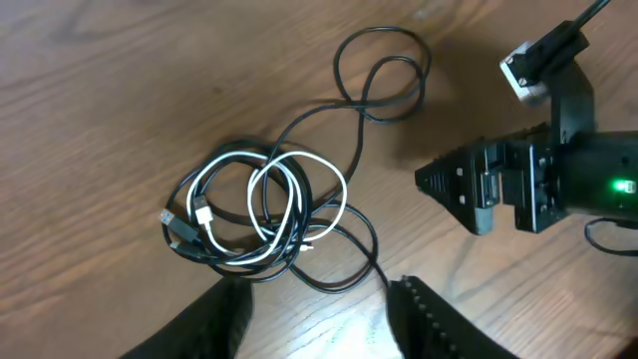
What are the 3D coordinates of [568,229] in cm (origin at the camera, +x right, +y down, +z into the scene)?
(26.8, 5.4, 34.7)

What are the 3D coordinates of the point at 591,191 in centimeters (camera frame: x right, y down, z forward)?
(16.5, 0.7, 19.5)

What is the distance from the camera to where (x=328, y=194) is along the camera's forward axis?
342 mm

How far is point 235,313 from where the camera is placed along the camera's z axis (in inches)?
3.73

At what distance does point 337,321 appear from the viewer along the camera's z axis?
32.2 cm

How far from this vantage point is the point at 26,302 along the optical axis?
1.022 ft

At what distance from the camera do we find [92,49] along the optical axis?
0.36 meters

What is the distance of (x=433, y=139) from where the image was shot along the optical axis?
0.36 metres

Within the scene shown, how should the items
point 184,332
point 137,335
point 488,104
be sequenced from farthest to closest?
point 488,104, point 137,335, point 184,332

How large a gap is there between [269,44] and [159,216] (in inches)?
8.76

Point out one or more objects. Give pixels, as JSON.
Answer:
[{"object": "white cable", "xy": [269, 189]}, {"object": "thin black cable", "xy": [360, 133]}]

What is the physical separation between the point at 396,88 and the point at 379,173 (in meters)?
0.10

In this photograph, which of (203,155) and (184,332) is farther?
(203,155)

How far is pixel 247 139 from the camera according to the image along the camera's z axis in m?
0.35

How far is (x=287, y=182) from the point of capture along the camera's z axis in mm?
321

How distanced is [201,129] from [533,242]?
376mm

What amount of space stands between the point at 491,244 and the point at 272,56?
0.32 metres
